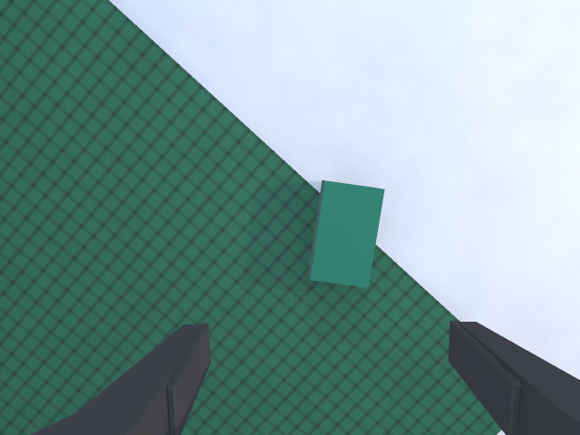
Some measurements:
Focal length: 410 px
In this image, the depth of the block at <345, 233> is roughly 22 cm.
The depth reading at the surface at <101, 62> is 23 cm.
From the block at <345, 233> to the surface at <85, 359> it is 17 cm.
